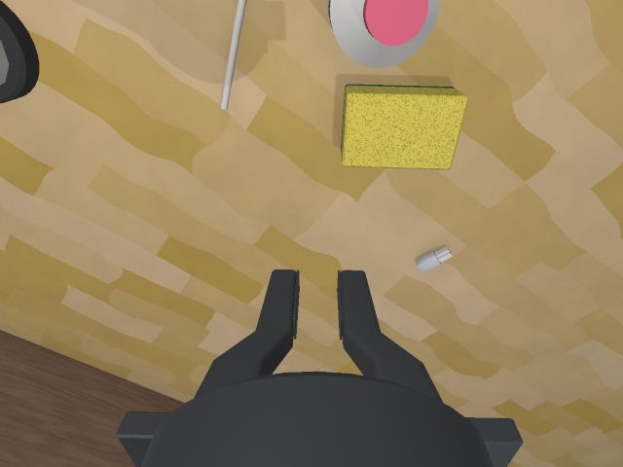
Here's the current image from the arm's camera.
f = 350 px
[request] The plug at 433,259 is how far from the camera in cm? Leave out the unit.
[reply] 40.4
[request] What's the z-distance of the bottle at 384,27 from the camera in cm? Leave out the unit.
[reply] 17.5
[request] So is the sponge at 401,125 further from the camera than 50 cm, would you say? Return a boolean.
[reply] false
